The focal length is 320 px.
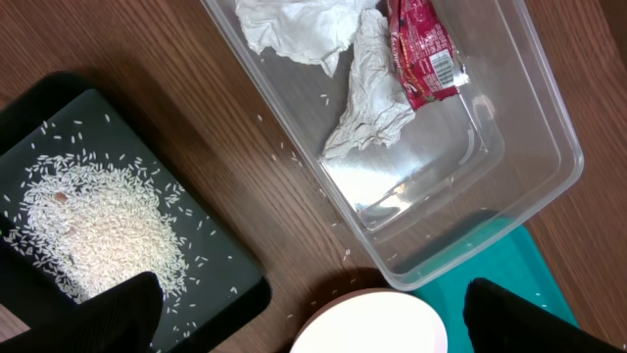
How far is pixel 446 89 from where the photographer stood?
289 mm

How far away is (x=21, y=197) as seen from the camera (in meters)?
0.292

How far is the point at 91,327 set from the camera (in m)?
0.066

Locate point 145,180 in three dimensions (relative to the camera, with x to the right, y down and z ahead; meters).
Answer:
(-0.162, 0.003, 0.304)

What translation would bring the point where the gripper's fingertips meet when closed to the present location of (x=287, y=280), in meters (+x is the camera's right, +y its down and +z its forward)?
(-0.028, 0.079, 0.252)

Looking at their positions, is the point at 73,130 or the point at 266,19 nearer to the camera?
the point at 266,19

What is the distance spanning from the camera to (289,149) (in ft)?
1.052

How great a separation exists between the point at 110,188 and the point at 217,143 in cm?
10.9

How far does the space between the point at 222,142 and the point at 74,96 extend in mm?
134

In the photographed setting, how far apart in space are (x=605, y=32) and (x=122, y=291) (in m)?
0.488

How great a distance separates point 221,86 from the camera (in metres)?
0.300

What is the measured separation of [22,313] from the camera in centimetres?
29.2

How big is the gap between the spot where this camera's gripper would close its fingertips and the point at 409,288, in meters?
0.179

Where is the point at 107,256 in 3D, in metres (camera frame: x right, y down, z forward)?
(-0.204, 0.077, 0.310)

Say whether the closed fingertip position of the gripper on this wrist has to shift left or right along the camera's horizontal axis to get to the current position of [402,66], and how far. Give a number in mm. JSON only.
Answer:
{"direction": "right", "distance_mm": 79}

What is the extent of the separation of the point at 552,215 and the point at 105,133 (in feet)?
1.621

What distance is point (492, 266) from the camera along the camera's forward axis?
377 millimetres

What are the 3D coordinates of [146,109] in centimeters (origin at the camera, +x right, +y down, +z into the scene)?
(-15.7, -6.3, 29.5)

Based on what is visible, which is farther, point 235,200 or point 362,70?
point 235,200

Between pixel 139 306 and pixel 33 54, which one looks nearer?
pixel 139 306

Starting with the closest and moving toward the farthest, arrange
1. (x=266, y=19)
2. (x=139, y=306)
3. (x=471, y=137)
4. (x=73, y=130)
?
(x=139, y=306) → (x=266, y=19) → (x=73, y=130) → (x=471, y=137)

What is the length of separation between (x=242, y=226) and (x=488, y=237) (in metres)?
0.227

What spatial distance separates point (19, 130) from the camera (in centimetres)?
27.7

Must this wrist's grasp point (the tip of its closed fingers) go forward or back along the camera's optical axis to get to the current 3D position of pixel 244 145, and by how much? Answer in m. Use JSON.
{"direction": "forward", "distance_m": 0.218}

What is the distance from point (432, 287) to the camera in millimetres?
372

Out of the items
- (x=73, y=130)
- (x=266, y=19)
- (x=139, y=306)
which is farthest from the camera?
(x=73, y=130)

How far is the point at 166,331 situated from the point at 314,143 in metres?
0.255
